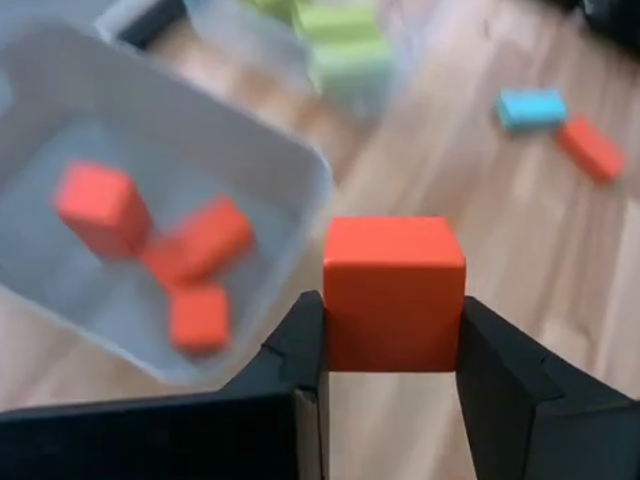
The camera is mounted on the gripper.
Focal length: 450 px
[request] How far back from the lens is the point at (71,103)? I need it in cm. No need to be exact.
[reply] Estimated at 31cm.
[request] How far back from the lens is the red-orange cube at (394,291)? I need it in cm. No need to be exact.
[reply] Estimated at 9cm.
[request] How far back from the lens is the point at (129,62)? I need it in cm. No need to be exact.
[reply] Estimated at 26cm.
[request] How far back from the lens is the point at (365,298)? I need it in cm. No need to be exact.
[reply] Estimated at 9cm.
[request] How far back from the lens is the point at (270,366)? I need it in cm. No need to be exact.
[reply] Estimated at 7cm.
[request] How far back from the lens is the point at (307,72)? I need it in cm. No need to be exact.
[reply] Estimated at 35cm.
